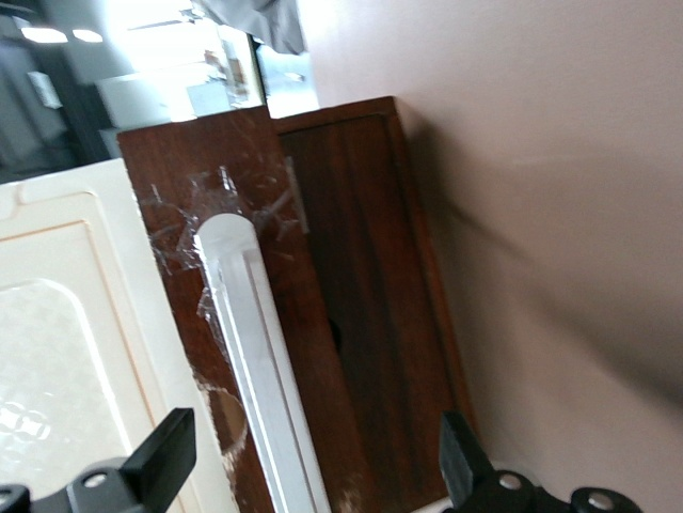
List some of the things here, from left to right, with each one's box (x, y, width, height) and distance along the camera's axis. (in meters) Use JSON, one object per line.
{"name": "cream panel door", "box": [0, 160, 237, 353], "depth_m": 0.304}
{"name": "dark brown wooden board", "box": [118, 108, 261, 405], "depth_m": 0.227}
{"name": "dark wooden cabinet door", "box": [120, 98, 353, 415], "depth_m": 0.336}
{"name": "white plastic strip", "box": [196, 214, 135, 299], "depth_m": 0.207}
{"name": "dark brown wooden board", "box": [275, 98, 198, 415], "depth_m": 0.343}

